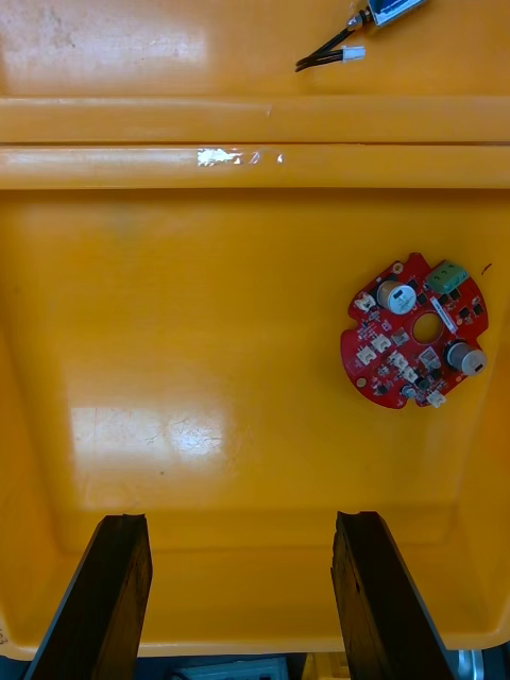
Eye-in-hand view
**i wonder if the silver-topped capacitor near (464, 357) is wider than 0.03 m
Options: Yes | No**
No

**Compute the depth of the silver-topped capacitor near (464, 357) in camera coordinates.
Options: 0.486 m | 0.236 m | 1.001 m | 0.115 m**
0.236 m

